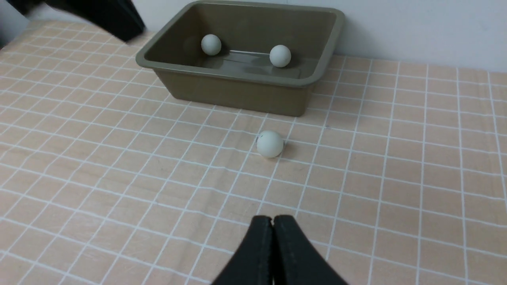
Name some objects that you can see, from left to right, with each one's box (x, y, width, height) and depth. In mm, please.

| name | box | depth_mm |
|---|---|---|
| olive green bin | [136, 1, 208, 115] | 520 |
| white ball | [201, 34, 20, 22] | 699 |
| white ball | [256, 131, 28, 27] | 500 |
| white ball | [270, 45, 22, 23] | 657 |

